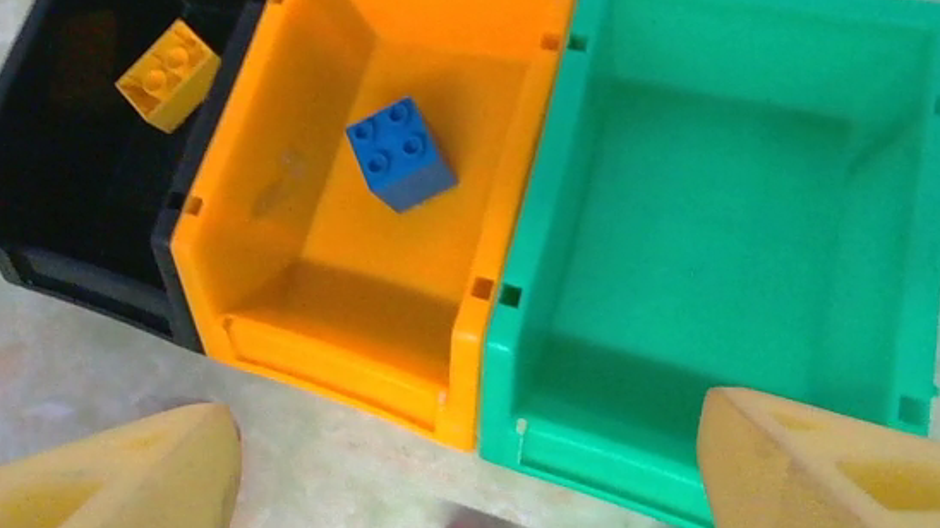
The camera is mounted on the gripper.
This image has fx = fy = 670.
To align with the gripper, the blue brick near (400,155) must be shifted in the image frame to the right.
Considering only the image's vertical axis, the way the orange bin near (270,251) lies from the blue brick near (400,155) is down.
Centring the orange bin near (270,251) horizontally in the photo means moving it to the right.
